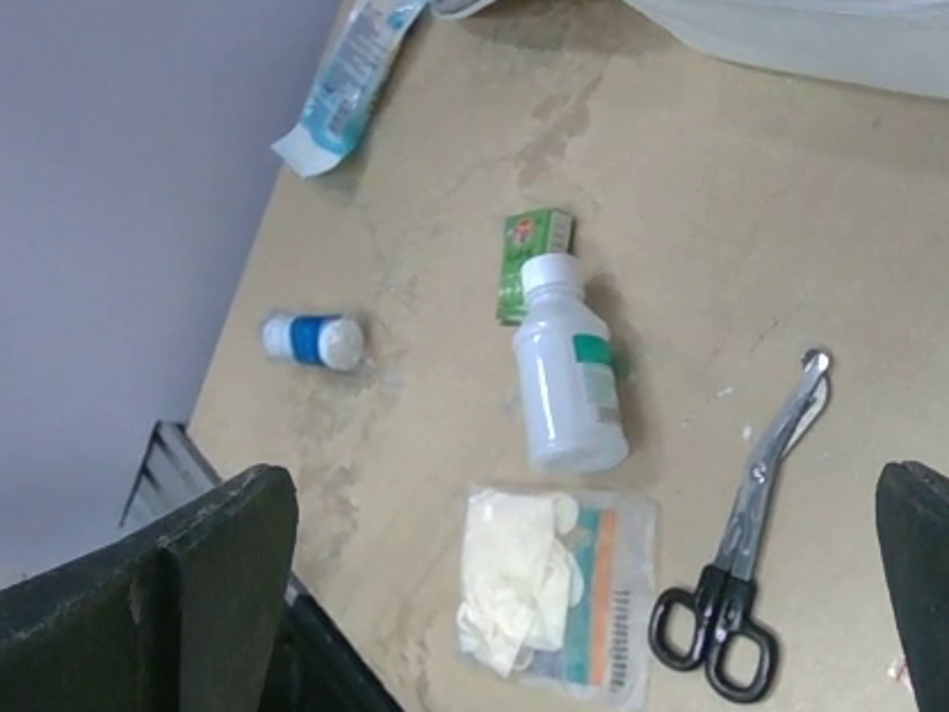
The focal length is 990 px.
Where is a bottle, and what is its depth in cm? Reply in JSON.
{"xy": [573, 418], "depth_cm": 43.5}
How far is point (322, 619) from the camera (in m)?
0.609
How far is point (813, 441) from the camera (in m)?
0.396
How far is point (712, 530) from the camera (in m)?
0.423
